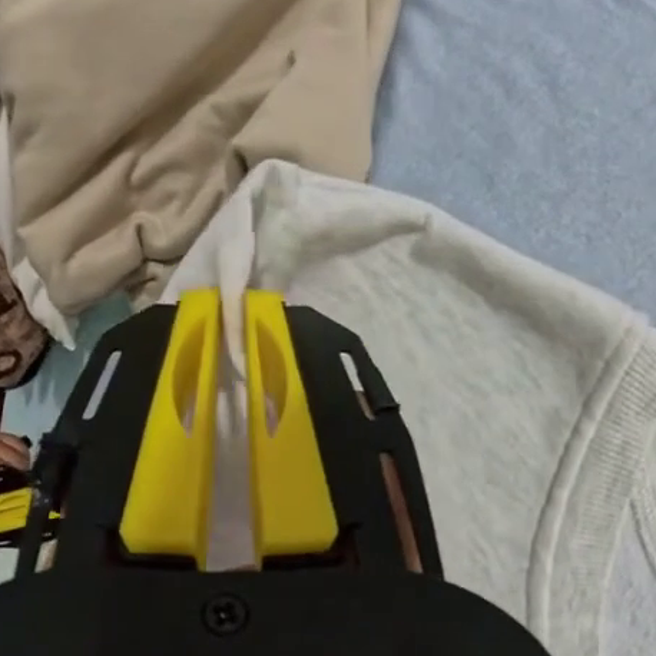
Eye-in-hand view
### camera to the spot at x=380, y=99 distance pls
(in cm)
approximately 27.3 cm

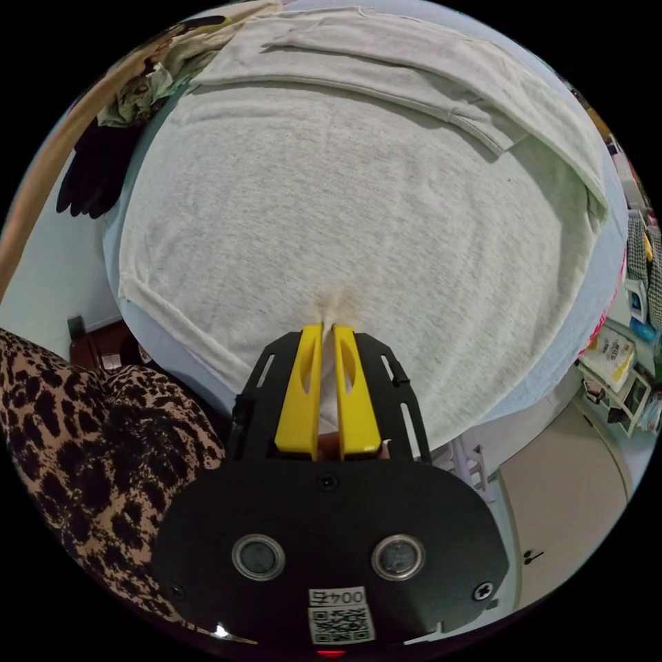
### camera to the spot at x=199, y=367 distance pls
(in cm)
approximately 29.5 cm

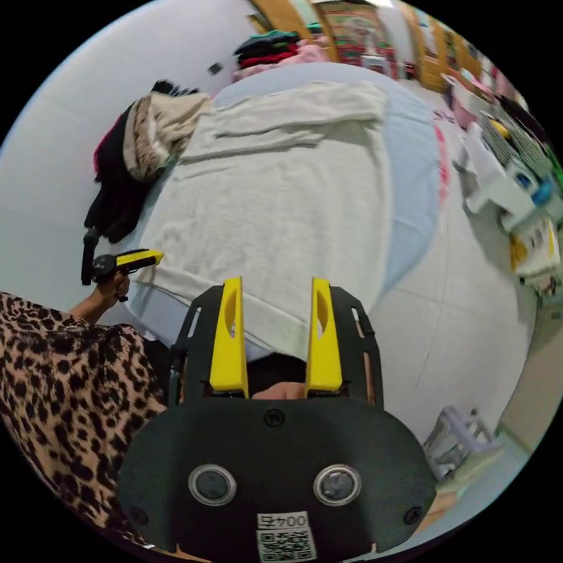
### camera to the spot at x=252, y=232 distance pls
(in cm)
approximately 34.4 cm

